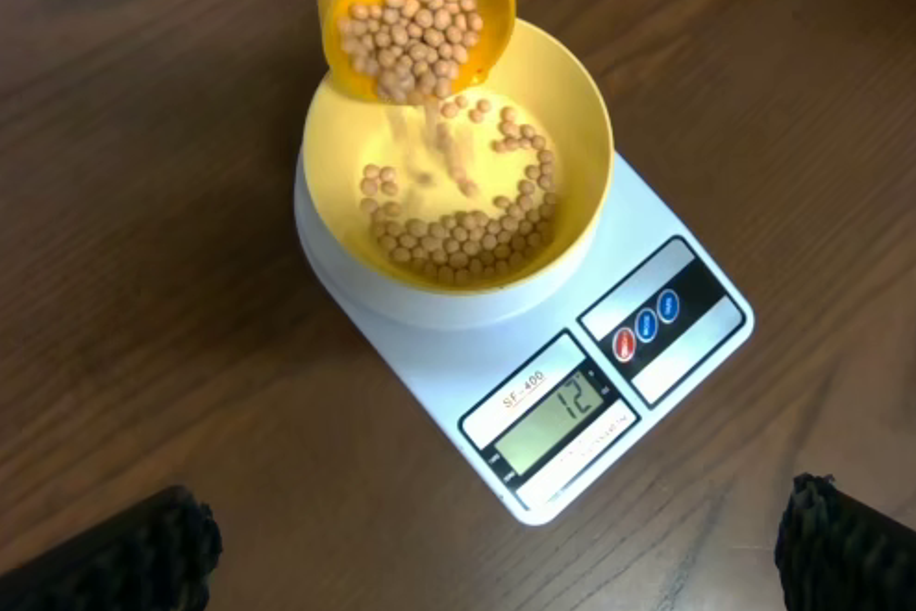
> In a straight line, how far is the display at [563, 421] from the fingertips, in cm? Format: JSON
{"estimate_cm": 18.3}
